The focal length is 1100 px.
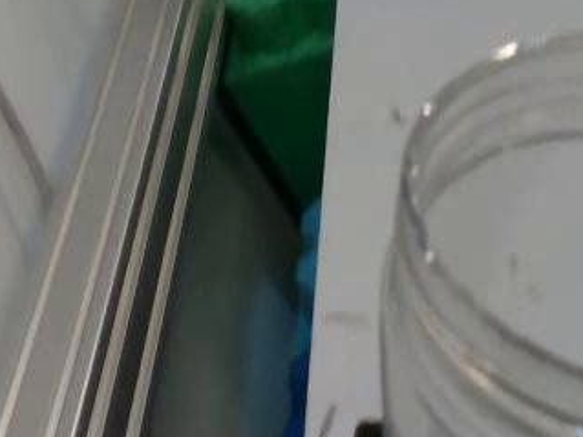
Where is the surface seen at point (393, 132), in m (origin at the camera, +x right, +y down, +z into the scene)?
(0.051, -0.043, 0.553)

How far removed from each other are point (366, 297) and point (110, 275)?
17.0 cm

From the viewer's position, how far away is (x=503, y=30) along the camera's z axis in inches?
22.49

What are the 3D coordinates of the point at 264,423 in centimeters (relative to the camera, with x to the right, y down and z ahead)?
(-2.3, 16.8, 89.7)

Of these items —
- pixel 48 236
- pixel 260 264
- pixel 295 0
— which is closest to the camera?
pixel 48 236

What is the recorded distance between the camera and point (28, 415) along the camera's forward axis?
1.774ft

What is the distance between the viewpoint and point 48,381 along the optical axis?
1.814 ft

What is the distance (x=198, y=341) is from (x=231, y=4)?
0.827 feet

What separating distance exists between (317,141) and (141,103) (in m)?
0.210

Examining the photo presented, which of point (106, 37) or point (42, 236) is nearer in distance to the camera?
point (42, 236)

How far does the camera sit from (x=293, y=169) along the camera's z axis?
907mm

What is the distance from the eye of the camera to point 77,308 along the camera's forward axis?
1.912 feet

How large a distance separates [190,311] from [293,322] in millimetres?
202

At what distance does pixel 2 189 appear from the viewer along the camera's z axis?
66.5 centimetres

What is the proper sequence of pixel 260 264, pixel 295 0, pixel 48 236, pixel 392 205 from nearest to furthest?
pixel 392 205, pixel 48 236, pixel 295 0, pixel 260 264

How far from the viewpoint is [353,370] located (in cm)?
45.6

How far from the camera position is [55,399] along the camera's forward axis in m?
0.541

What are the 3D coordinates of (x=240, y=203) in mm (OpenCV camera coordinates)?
(-45, -13, 979)

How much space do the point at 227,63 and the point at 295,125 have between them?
72 mm

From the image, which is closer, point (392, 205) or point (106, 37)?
point (392, 205)

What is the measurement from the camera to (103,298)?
581 mm

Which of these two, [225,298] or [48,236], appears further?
[225,298]

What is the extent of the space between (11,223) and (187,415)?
198mm
